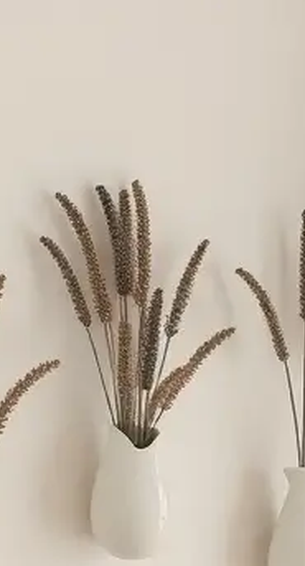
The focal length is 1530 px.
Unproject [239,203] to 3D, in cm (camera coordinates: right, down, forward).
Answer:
(10, -9, 176)

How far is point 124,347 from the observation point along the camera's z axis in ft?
5.18

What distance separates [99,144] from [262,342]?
305 millimetres

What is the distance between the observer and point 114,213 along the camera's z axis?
5.34 ft

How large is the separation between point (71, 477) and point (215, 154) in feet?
1.35

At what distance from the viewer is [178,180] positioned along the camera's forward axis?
171 cm

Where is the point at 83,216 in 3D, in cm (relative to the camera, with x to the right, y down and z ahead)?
(-7, -7, 163)

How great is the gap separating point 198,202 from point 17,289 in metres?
0.27

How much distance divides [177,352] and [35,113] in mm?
303

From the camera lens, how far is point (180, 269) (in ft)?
5.59

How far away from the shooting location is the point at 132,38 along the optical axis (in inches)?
66.6

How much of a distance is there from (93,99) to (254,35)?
253 mm

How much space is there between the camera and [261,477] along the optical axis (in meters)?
1.75

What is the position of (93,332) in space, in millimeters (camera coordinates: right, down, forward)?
(-63, 52, 1617)

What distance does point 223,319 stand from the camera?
173cm

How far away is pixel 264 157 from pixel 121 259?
0.28m

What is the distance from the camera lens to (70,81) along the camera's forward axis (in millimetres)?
1632

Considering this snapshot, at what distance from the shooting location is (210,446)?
67.1 inches
